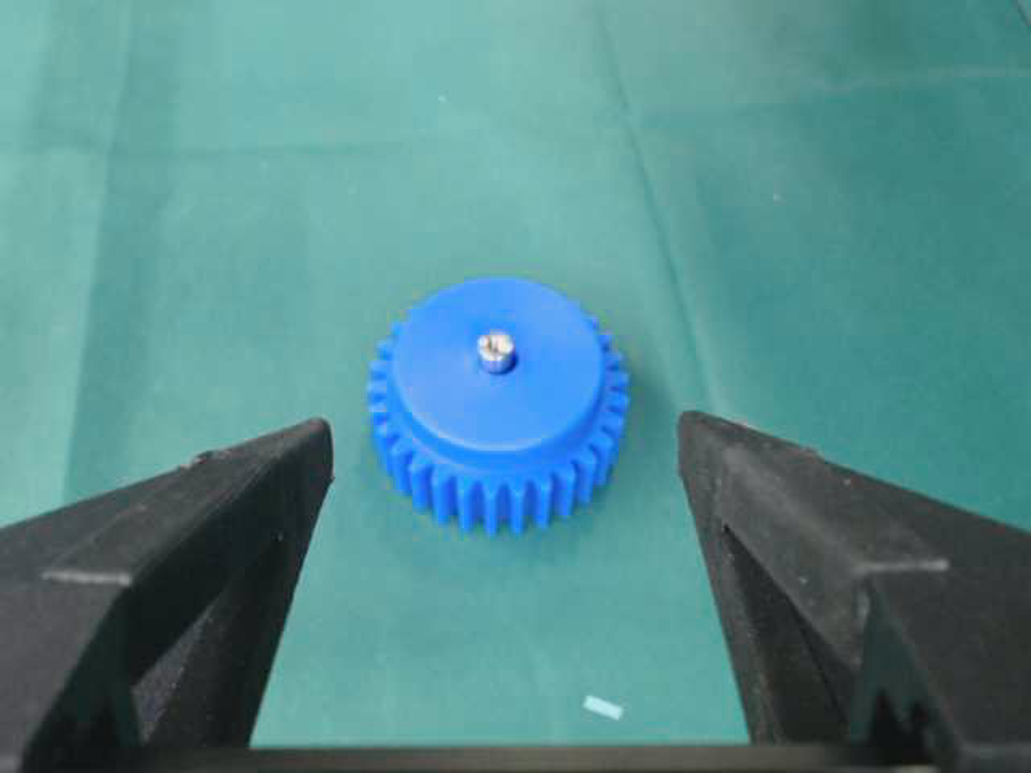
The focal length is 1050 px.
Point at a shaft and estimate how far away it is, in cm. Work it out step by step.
Position in the image: (495, 348)
Endpoints: (496, 332), (496, 374)
Span in pixels = 374 - 332 = 42 px
Real span ≈ 1.5 cm
Depth = focal length × real span / span in pixels = 1050 × 1.5 / 42 = 37.5 cm
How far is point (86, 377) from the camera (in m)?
0.398
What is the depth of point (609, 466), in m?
0.369
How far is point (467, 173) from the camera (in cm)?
45.5
